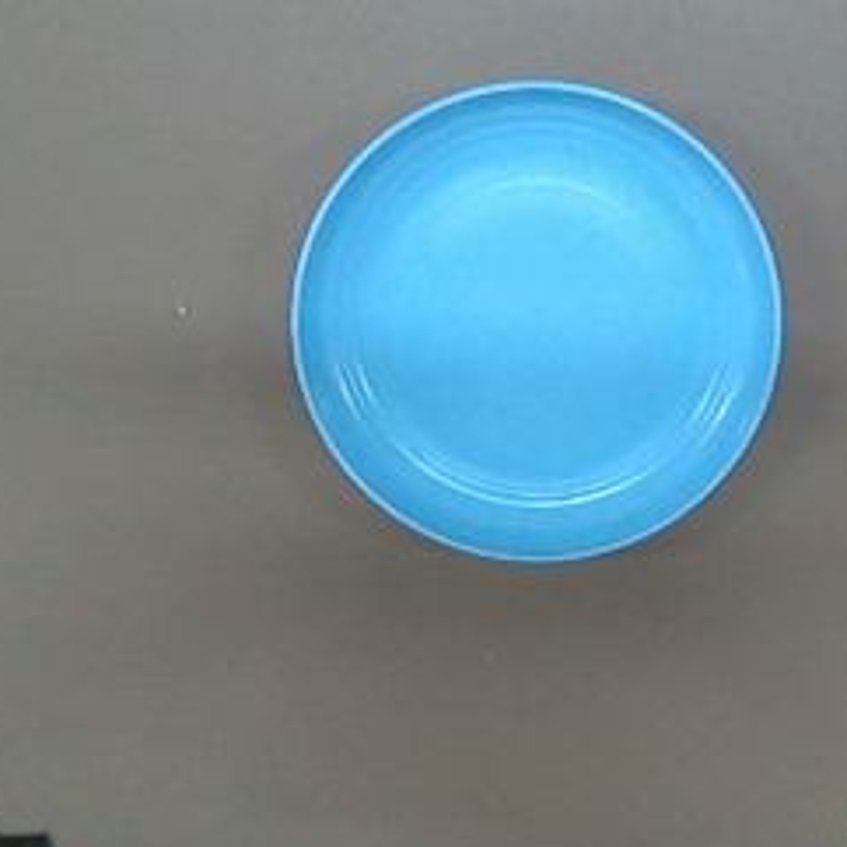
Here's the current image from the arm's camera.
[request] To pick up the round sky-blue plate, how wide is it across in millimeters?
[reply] 198mm
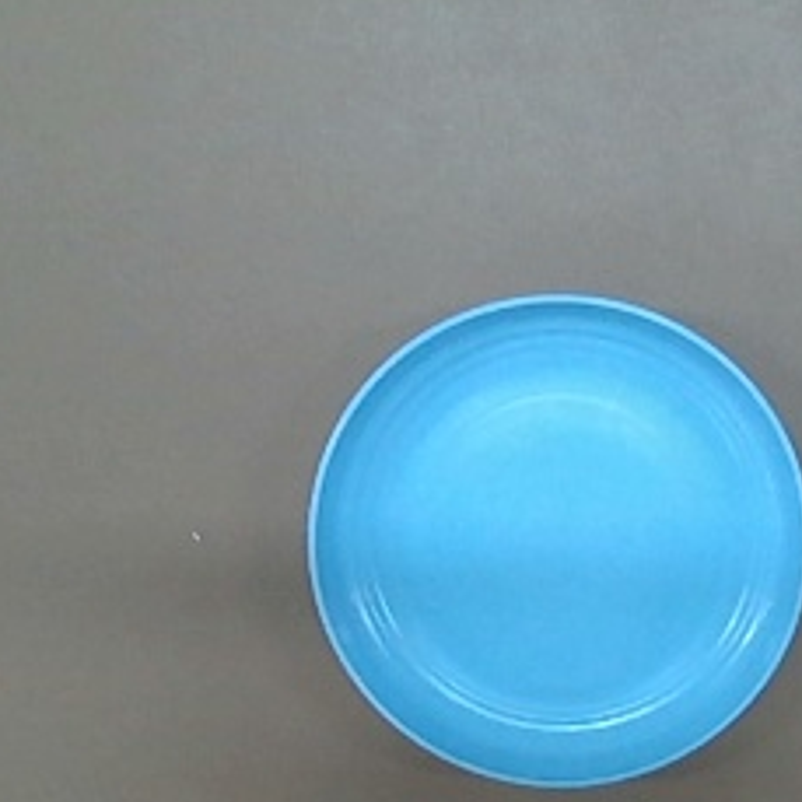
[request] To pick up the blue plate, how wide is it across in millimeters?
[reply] 197mm
